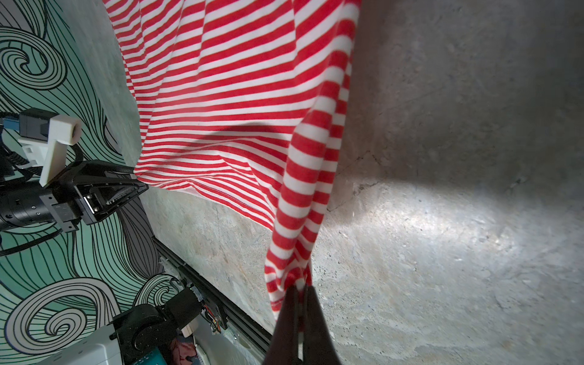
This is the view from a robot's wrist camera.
* **point column 418, row 139 or point column 379, row 266 farther away:** Point column 379, row 266
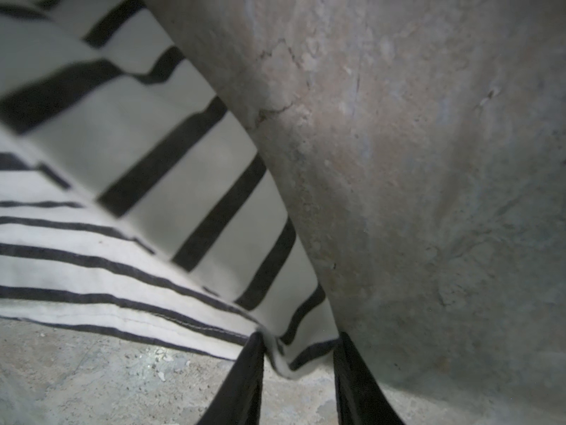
* **point column 78, row 341 or point column 520, row 32 farther away:** Point column 78, row 341
